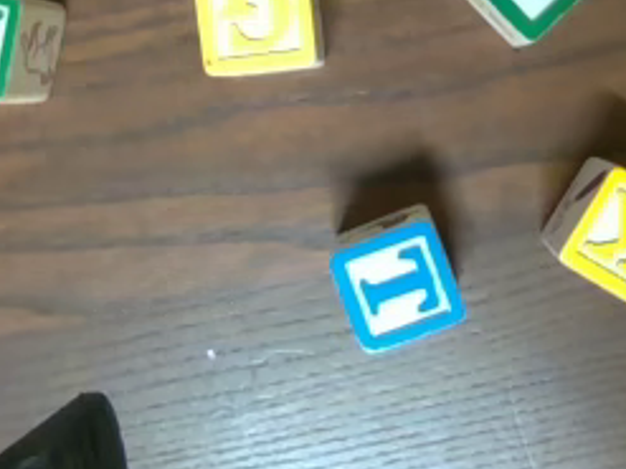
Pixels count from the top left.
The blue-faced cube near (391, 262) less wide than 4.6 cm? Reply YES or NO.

YES

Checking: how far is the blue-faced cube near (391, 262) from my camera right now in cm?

22.3

